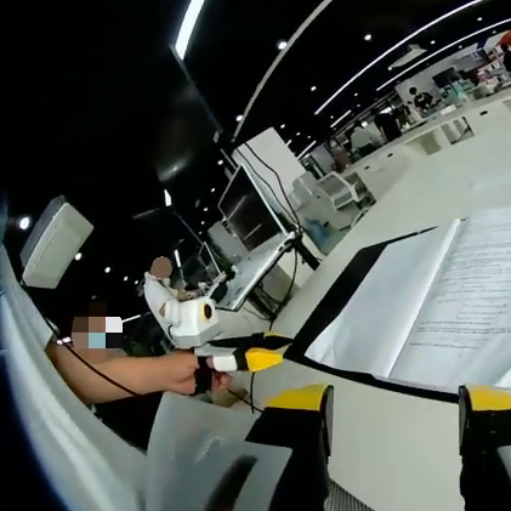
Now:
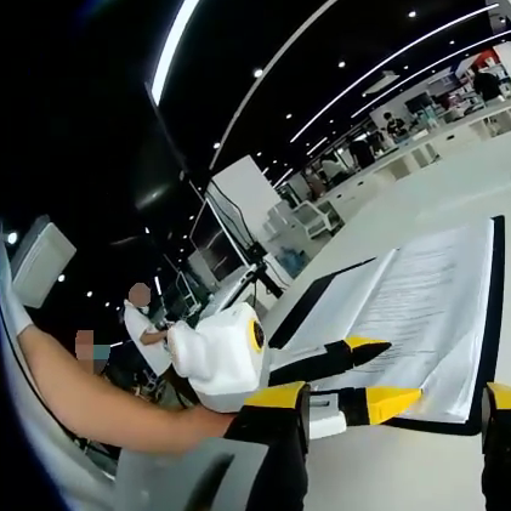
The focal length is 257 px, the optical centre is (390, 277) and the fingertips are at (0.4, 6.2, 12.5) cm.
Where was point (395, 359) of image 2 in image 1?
[487, 334]
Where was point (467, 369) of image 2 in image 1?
out of view
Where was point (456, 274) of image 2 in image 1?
out of view
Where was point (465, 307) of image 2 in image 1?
out of view
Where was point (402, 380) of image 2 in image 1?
[503, 357]
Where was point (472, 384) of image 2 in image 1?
out of view
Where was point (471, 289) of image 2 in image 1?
out of view
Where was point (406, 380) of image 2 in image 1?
[504, 356]
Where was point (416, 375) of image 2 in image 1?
out of view
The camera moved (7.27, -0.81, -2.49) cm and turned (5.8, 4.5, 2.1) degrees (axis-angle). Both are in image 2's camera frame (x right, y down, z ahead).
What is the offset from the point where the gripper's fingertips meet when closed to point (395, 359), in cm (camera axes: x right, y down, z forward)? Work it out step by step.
Match in image 1: (487, 334)
Lens distortion: too large to triangulate
Depth: about 24.6 cm
Right of the camera: about 0.5 cm
Down from the camera: about 8.2 cm
Offset = (right, down, depth) - fingertips = (0.5, 8.2, 24.6) - (0.4, 6.2, 12.5) = (0.1, 2.0, 12.1) cm
Between the fingers? no
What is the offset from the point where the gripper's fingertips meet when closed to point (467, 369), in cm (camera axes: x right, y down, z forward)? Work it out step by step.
Match in image 1: out of view, so can't triangulate
Depth: about 19.1 cm
Right of the camera: about 6.3 cm
Down from the camera: about 7.5 cm
Offset = (right, down, depth) - fingertips = (6.3, 7.5, 19.1) - (0.4, 6.2, 12.5) = (5.9, 1.3, 6.6) cm
Between the fingers? no
